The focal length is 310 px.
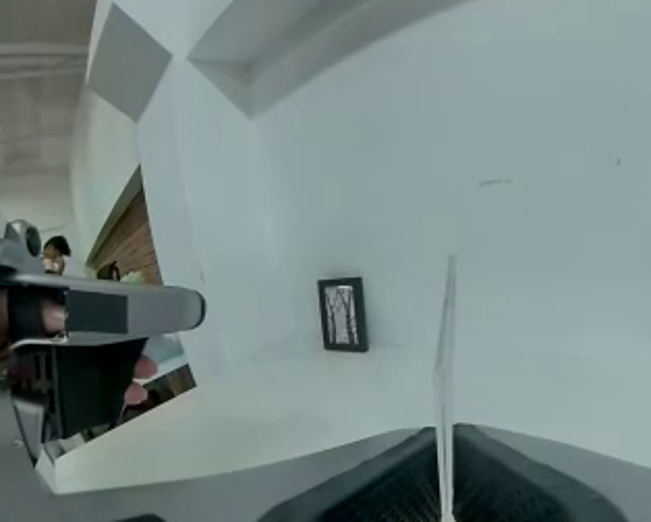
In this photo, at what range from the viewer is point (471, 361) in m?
0.458

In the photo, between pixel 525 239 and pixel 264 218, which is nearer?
pixel 525 239

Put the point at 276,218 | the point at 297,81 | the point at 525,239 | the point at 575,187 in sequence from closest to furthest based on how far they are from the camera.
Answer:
the point at 575,187 < the point at 525,239 < the point at 297,81 < the point at 276,218

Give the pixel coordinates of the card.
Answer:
(448, 367)

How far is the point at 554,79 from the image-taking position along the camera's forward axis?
304 millimetres

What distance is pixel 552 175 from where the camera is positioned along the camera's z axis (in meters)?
0.332

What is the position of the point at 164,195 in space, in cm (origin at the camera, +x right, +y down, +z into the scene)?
(-41.6, -16.3, 83.4)

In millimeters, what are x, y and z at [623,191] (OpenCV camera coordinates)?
(352, -95, 264)

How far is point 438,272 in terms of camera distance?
49.8 cm

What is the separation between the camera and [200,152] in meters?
0.739

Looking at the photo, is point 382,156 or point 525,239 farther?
point 382,156

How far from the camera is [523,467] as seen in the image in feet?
0.200

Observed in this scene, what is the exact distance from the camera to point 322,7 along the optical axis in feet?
1.906

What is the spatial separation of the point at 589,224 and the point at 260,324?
0.725 m

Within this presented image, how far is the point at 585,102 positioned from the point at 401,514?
0.458 meters

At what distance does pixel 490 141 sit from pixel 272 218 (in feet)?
1.829

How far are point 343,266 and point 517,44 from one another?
1.659 feet

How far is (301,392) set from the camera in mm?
541
